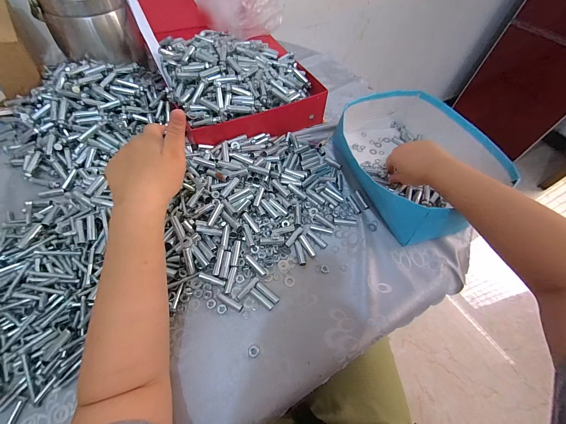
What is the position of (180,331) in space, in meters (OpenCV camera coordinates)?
(-0.137, 0.159, 0.334)

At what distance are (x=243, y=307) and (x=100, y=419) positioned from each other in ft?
0.578

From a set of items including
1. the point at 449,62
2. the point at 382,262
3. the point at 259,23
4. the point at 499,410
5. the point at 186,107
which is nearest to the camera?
the point at 382,262

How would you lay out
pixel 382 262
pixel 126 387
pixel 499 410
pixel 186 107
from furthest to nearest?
pixel 499 410, pixel 186 107, pixel 382 262, pixel 126 387

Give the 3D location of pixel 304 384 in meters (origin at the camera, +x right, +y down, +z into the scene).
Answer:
(0.026, 0.215, 0.313)

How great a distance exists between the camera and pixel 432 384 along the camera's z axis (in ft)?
3.174

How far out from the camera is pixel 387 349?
0.554 meters

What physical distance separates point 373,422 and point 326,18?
1.198 metres

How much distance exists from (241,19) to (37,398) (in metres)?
0.682

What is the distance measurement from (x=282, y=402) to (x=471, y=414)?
106.7cm

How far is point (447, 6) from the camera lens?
5.042ft

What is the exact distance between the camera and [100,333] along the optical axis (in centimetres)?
23.4

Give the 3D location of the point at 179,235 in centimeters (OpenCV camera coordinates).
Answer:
(-15.3, 3.5, 37.2)

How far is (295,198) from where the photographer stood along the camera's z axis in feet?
1.491

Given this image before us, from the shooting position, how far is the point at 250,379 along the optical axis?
30.9cm

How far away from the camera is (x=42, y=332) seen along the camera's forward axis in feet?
0.998

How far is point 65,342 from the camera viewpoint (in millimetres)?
298

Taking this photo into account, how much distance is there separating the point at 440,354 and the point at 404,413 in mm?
734

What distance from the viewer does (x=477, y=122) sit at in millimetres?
1806

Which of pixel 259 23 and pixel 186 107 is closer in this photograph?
pixel 186 107

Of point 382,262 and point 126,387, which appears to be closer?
point 126,387

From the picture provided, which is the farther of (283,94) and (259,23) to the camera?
(259,23)

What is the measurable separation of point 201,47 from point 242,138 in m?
0.203
